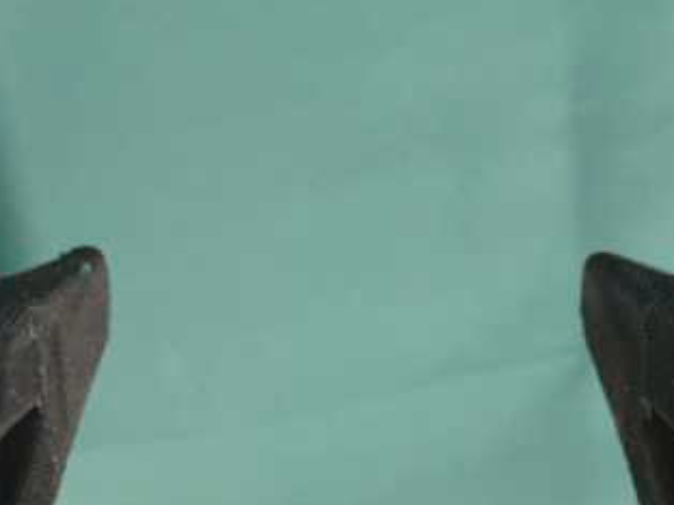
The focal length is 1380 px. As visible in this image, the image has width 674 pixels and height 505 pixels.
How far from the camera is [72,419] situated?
154mm

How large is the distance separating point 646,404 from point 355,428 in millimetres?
324

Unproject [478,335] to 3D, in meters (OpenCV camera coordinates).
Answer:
(0.047, 0.028, 0.456)

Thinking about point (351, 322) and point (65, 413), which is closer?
point (65, 413)

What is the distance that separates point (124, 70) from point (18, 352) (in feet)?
0.895

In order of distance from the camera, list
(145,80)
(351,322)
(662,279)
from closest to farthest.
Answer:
(662,279) < (145,80) < (351,322)

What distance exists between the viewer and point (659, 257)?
45.6 centimetres

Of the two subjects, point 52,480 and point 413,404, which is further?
point 413,404

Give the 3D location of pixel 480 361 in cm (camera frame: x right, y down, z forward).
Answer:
(4.8, 3.6, 46.1)

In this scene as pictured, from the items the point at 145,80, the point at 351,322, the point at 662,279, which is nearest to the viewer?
the point at 662,279

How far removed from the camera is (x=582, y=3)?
0.413 meters

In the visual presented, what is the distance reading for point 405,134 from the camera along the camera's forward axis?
1.379 feet

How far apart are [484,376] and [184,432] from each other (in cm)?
10.2

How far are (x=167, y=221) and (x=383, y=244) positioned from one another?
0.069 metres

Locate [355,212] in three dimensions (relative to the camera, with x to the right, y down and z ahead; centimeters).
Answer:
(0.6, -1.2, 42.9)

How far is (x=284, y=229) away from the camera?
16.81 inches

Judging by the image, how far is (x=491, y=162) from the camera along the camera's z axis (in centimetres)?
43.0

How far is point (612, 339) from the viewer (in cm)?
15.4

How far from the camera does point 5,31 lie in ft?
1.265

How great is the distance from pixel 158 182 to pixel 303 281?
57mm

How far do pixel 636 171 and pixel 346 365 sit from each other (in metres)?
0.113

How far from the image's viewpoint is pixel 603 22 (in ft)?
1.367

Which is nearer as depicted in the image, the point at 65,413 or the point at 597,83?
the point at 65,413
